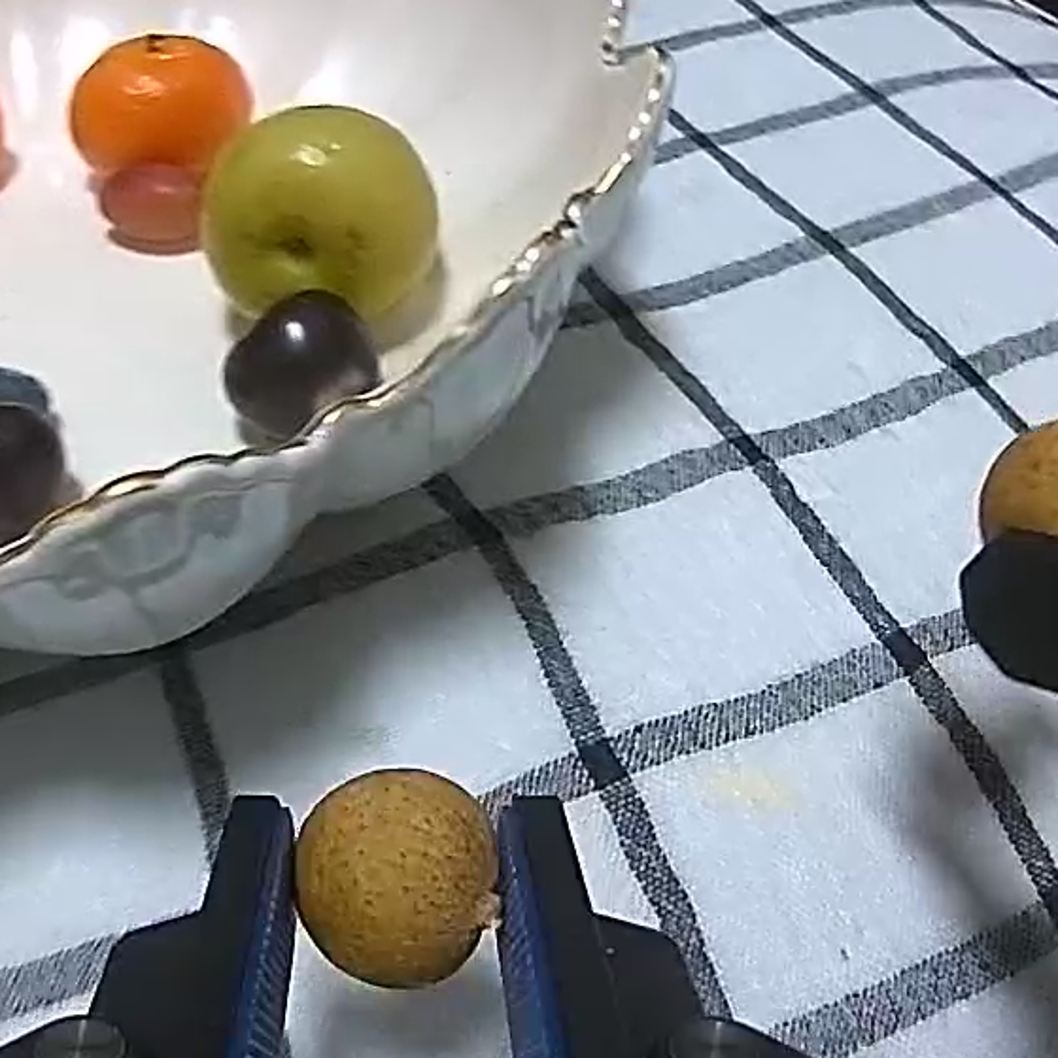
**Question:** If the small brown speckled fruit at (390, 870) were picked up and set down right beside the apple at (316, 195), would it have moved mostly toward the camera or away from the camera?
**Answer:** away from the camera

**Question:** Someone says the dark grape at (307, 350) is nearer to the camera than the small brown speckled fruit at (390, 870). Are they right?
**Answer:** no

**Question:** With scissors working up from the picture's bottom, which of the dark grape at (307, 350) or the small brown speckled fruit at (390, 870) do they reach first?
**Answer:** the small brown speckled fruit

